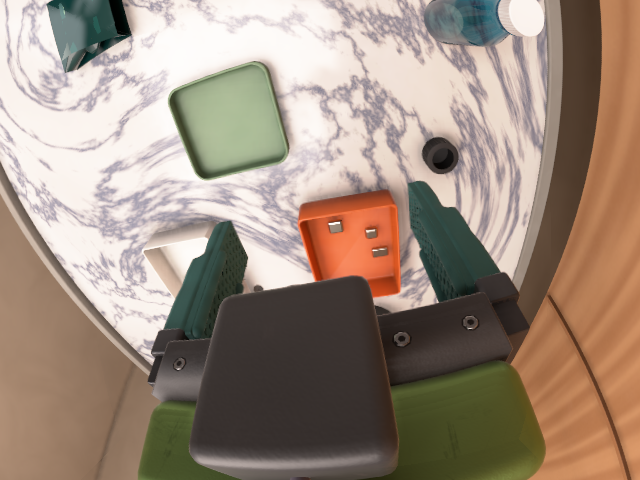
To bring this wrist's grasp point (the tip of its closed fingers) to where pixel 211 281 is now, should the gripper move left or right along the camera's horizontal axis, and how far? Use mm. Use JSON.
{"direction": "left", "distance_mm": 47}

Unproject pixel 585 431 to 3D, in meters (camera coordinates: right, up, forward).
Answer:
(0.432, -0.312, 0.263)

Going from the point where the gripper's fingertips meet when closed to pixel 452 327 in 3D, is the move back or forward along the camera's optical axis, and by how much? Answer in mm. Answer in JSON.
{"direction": "back", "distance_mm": 94}

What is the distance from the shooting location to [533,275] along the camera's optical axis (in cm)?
134.2

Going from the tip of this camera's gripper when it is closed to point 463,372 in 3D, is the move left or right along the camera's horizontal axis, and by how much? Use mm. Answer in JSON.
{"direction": "right", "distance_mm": 30}

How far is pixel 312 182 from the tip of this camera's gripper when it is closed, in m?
0.242

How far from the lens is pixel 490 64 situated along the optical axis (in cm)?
27.9

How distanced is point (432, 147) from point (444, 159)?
4.2 centimetres

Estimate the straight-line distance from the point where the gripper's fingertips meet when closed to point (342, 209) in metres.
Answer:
0.217

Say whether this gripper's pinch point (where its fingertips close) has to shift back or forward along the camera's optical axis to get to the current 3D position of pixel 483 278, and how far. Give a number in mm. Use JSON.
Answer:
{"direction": "back", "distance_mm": 75}

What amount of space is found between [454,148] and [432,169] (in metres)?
0.040

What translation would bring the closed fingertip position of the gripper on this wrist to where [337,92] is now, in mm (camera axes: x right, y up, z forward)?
(19, 164, 158)

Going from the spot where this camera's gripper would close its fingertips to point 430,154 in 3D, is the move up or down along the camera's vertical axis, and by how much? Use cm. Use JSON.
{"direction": "up", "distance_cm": 9.6}

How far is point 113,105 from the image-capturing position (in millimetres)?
309

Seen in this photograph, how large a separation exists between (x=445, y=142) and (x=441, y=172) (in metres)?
0.041

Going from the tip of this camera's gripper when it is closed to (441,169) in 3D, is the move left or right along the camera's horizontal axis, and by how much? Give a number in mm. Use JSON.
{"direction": "right", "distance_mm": 155}

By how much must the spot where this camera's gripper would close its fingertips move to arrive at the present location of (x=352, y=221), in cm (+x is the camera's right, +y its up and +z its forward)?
(4.6, 1.7, 26.6)

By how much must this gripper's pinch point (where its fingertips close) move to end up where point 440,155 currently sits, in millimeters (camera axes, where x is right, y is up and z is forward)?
(159, 103, 201)

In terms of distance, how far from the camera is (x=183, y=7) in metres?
0.242

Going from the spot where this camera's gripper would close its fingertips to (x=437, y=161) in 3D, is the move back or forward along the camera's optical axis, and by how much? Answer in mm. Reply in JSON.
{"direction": "forward", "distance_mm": 207}
